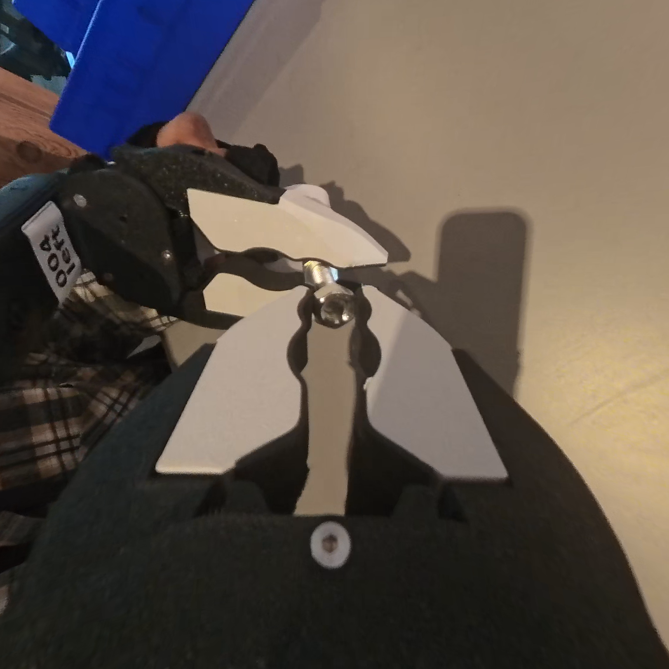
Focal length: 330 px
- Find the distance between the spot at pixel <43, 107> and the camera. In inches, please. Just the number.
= 22.7
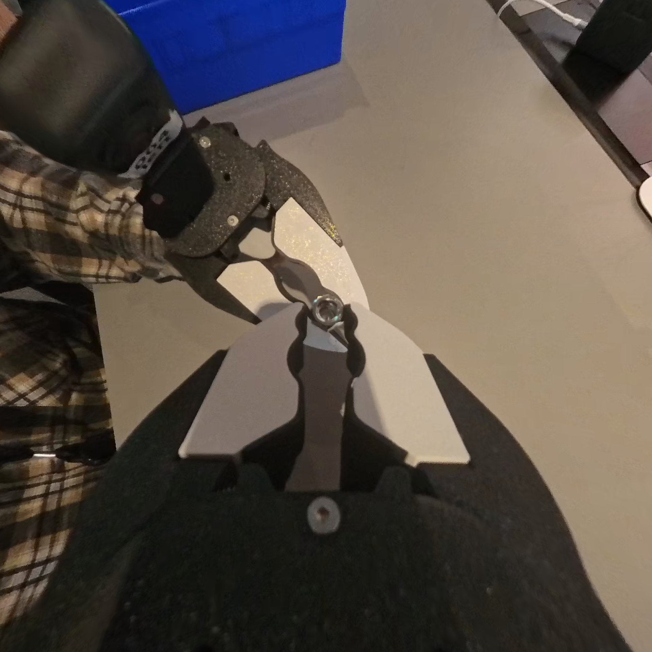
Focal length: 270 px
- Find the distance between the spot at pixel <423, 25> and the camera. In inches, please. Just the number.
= 14.4
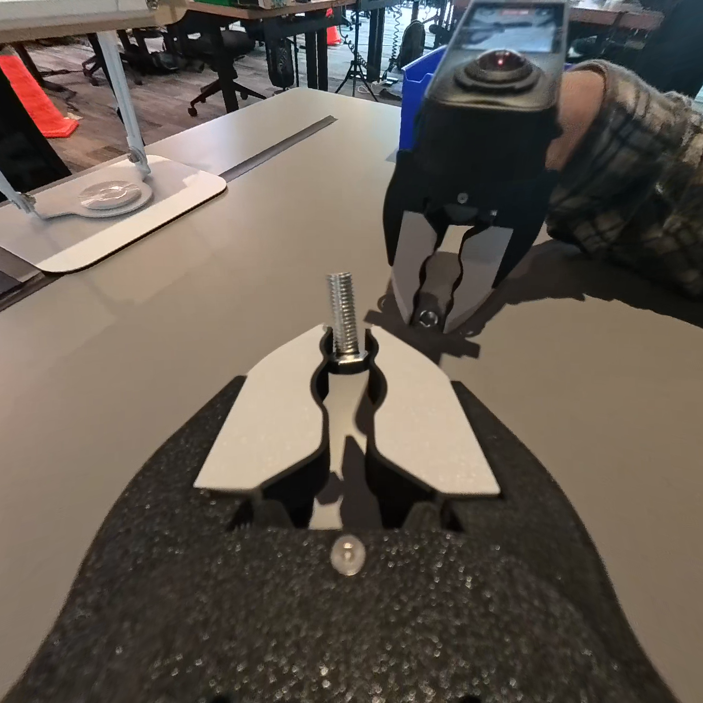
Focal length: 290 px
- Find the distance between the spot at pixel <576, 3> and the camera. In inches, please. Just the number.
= 45.9
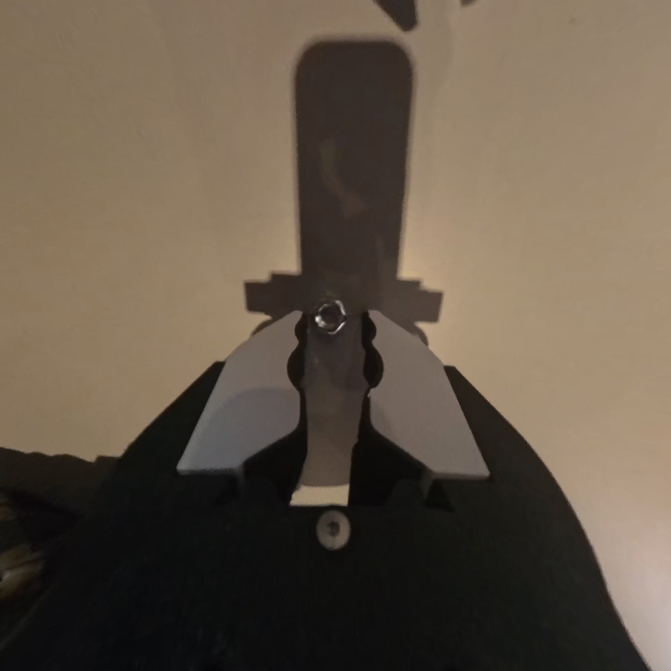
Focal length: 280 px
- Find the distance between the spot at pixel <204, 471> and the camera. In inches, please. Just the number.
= 2.4
